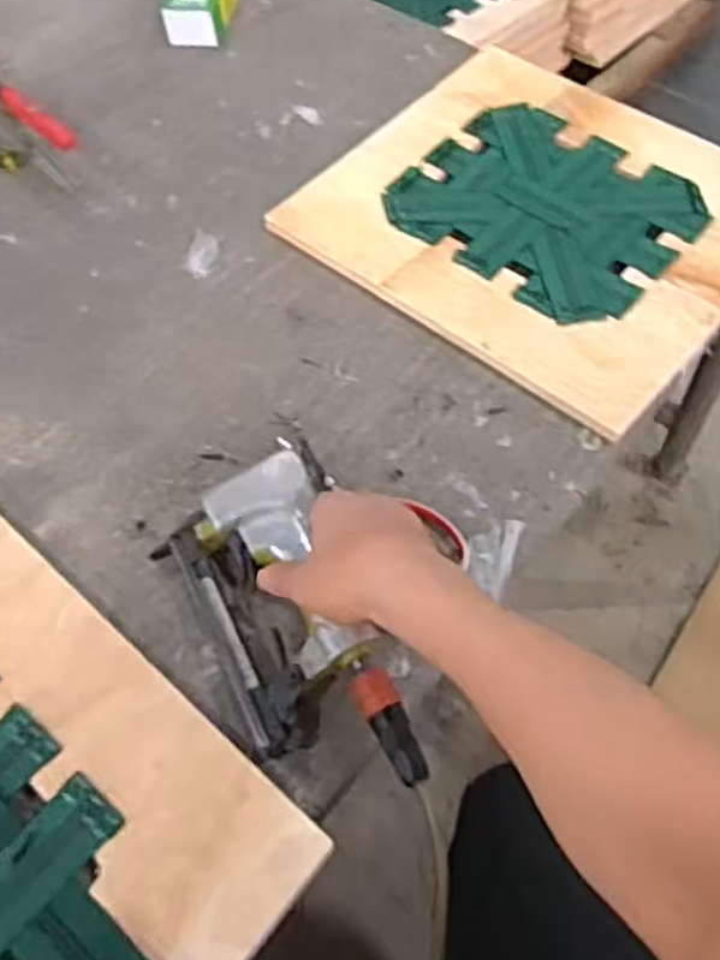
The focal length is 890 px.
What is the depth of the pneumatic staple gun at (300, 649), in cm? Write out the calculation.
Edges: (247, 467), (416, 787)
True size ≈ 25.4 cm
Apparent size = √((416 - 247)² + (787 - 467)²) = 362 px
Depth = focal length × true size / apparent size = 890 × 25.4 / 362 = 62.4 cm
